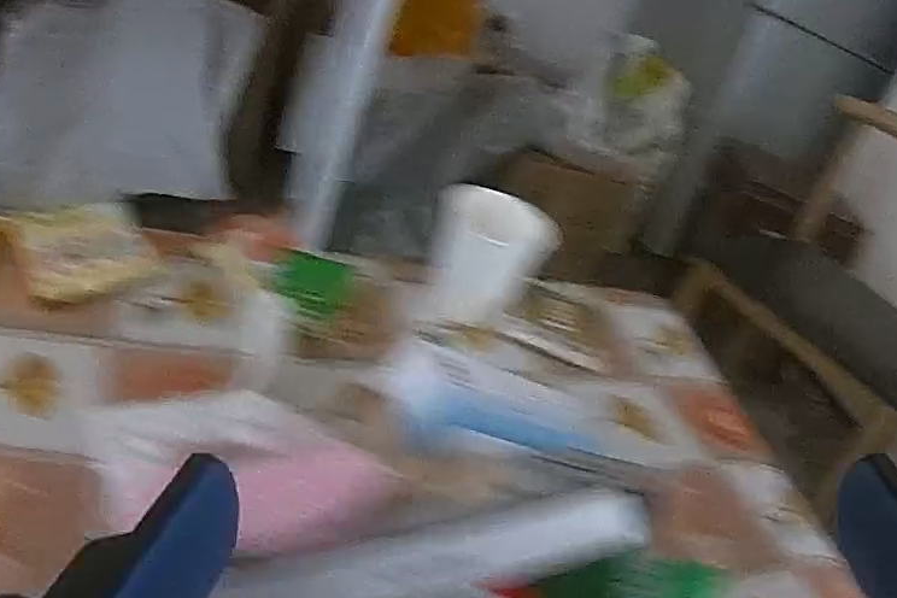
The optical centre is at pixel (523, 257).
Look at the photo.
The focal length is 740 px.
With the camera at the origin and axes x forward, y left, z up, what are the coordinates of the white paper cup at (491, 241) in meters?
(0.495, 0.025, 0.013)
